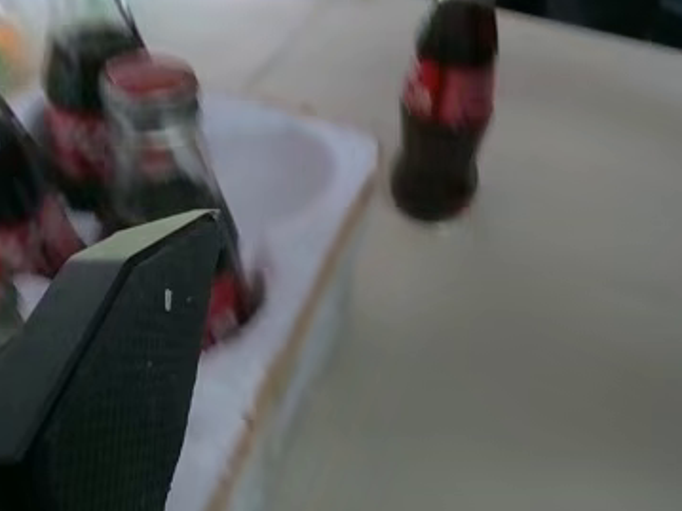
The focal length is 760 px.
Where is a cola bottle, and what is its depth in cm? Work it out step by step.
Pixel: (162, 166)
Endpoints: (108, 217), (218, 186)
Size in the image = √((218 - 108)² + (217 - 186)²) = 114 px
Real size ≈ 3.7 cm
Depth = focal length × real size / size in the image = 760 × 3.7 / 114 = 24.7 cm
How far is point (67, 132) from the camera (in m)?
0.334
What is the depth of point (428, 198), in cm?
45.7
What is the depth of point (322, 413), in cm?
34.8
